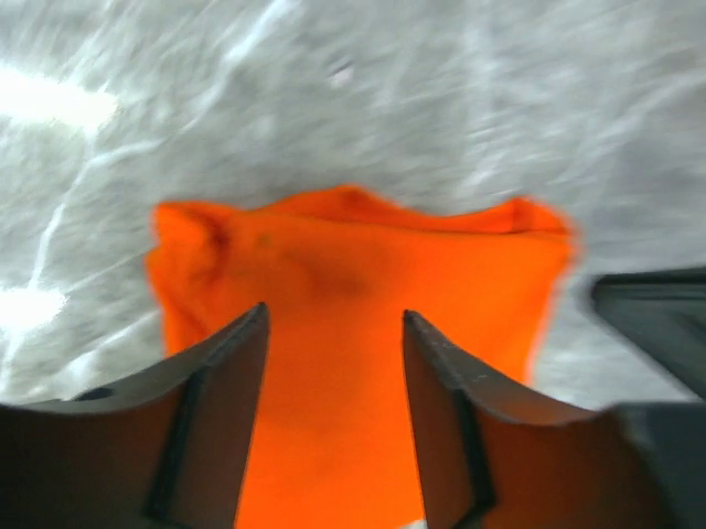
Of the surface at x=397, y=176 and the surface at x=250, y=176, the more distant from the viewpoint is the surface at x=397, y=176.
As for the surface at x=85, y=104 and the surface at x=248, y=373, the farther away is the surface at x=85, y=104.
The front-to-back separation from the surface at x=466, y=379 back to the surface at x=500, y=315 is 0.193 m.
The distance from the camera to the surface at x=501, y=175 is 0.275 m.
